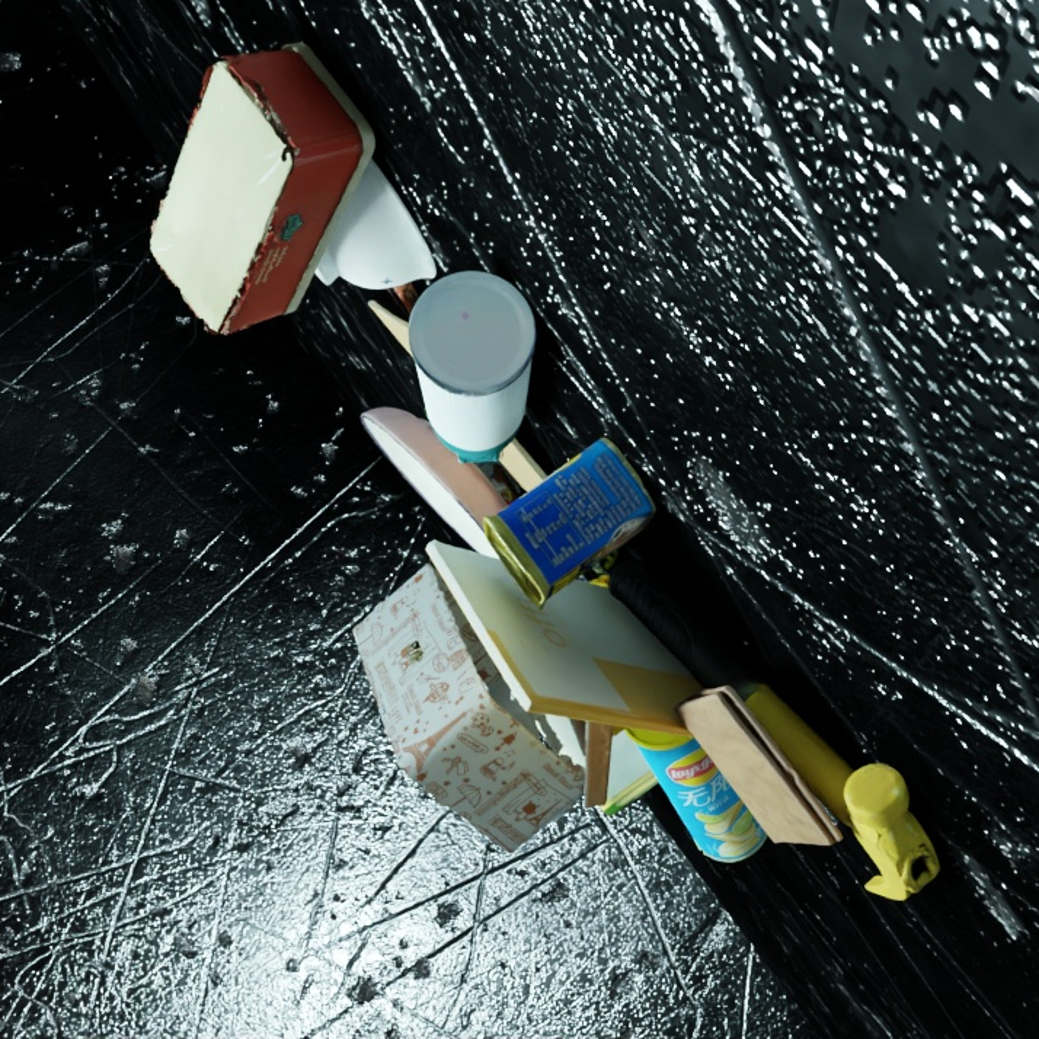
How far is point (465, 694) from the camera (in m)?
0.864
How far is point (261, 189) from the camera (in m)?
0.761
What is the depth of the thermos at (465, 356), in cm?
80.2
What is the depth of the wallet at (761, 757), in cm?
74.5
